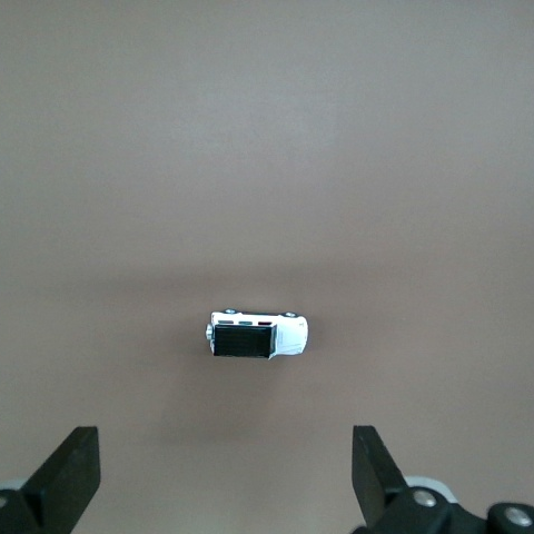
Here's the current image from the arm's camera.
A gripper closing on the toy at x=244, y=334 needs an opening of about 5.6 cm.
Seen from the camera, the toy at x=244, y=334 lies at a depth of 53.4 cm.
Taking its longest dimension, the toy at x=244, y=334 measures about 13.0 cm.
